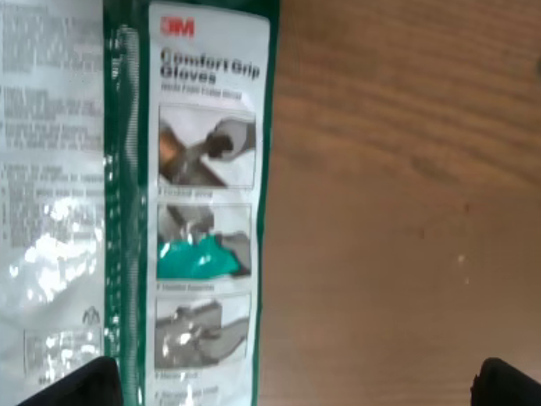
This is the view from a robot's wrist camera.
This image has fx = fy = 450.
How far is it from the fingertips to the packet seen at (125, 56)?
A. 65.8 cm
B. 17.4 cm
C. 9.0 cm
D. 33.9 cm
B
